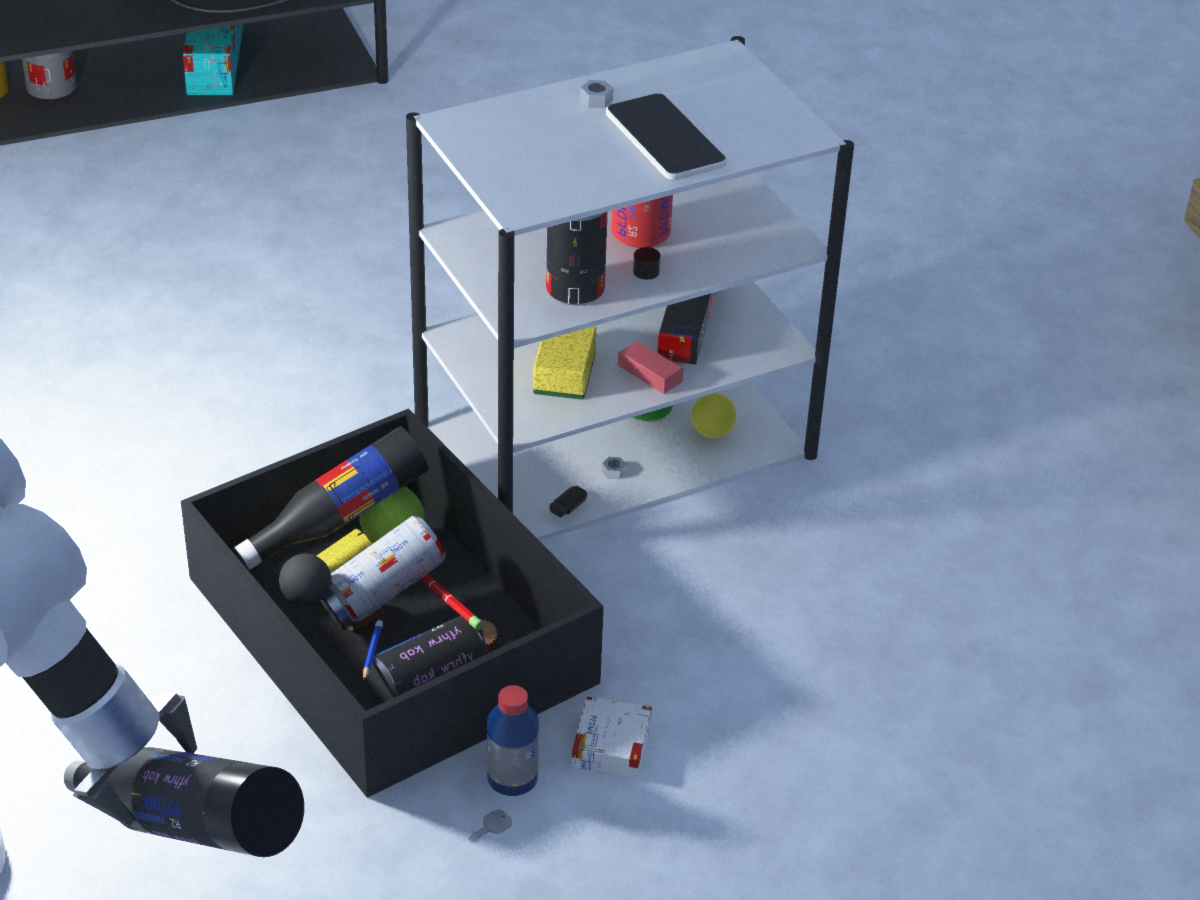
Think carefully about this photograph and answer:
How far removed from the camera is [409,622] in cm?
260.5

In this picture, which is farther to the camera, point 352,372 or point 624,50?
point 624,50

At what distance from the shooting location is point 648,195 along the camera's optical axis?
2.47 meters

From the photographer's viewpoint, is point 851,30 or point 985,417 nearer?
point 985,417

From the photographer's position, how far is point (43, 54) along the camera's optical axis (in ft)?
10.71

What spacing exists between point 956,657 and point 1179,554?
340mm

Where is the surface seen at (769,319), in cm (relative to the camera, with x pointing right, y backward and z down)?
(20.7, -280.3, -16.0)

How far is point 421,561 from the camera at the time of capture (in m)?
2.53

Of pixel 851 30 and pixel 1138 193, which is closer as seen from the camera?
pixel 1138 193

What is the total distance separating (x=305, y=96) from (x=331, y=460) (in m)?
0.96

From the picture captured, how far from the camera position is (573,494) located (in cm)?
275.1

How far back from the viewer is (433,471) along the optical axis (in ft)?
8.85

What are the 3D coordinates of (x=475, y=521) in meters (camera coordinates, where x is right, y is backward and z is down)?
(-0.144, -2.647, 0.083)

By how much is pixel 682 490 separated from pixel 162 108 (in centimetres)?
112.0

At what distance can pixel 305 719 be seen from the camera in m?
2.48

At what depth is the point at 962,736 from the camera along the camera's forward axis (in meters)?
2.50

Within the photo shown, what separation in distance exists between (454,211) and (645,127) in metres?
0.73
